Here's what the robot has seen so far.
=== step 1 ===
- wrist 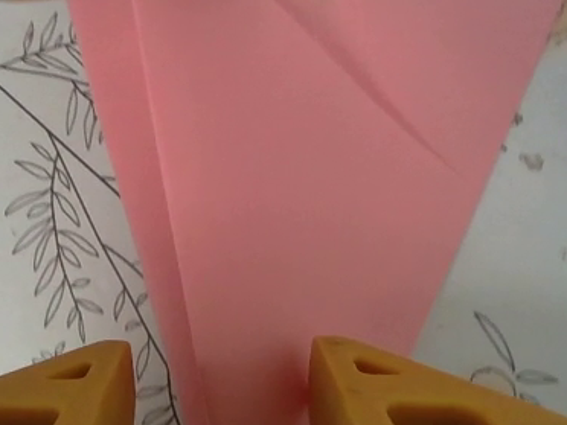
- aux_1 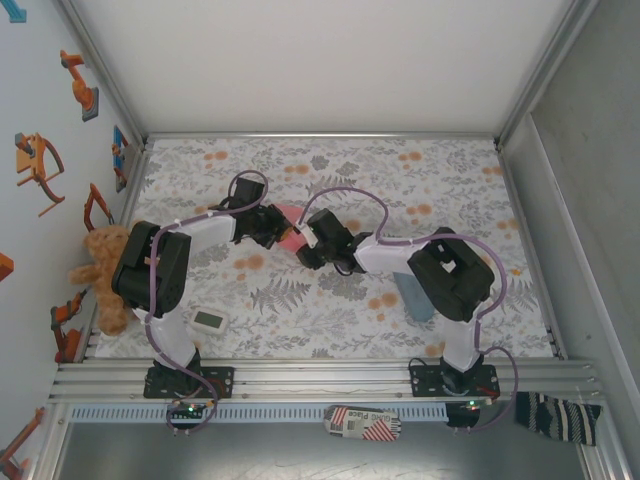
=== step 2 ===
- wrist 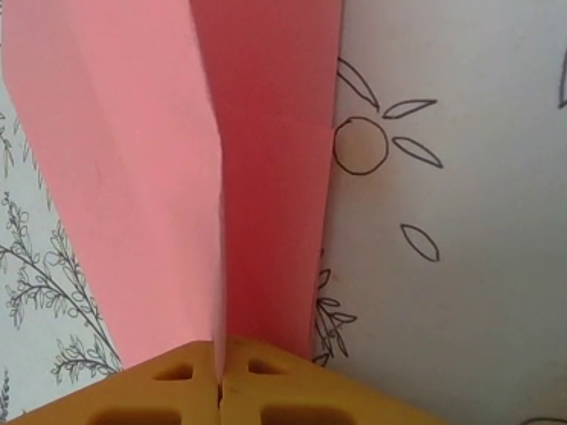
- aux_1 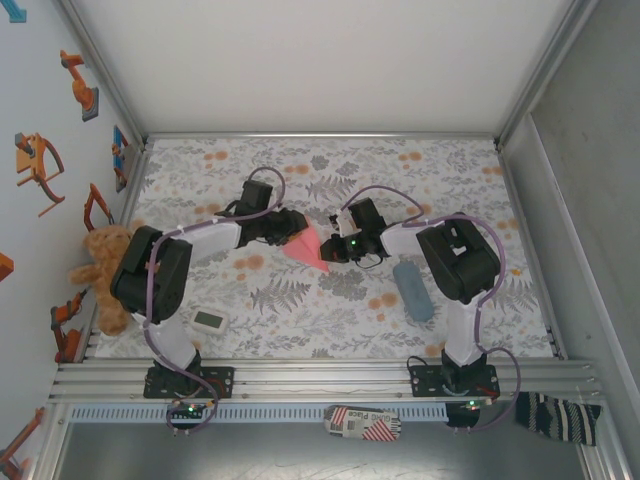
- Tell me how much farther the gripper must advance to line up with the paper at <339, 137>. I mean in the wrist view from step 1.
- Roughly 3.1 centimeters.
